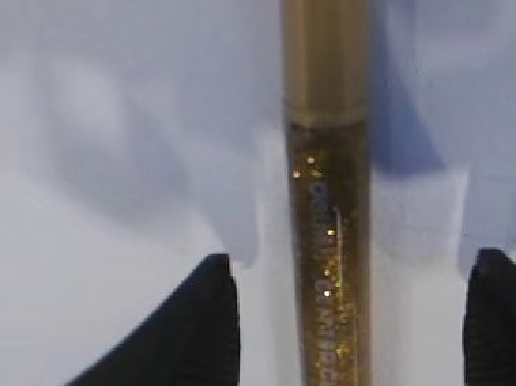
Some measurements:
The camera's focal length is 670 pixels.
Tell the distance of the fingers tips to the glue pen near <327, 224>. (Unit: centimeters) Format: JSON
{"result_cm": 1.1}
